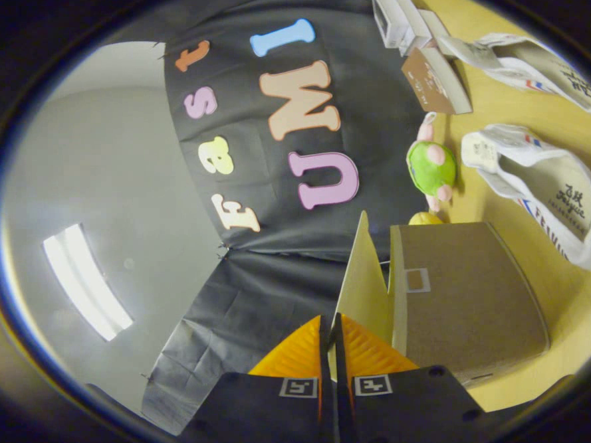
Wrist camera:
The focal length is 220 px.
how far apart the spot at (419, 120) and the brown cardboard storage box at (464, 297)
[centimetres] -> 80.2 centimetres
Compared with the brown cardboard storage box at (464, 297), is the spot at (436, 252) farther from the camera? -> yes
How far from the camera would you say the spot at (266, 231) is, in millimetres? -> 1441 millimetres
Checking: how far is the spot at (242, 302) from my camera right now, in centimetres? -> 119.4 centimetres
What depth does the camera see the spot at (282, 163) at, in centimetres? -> 105.6 centimetres
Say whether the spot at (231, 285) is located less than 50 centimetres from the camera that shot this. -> no
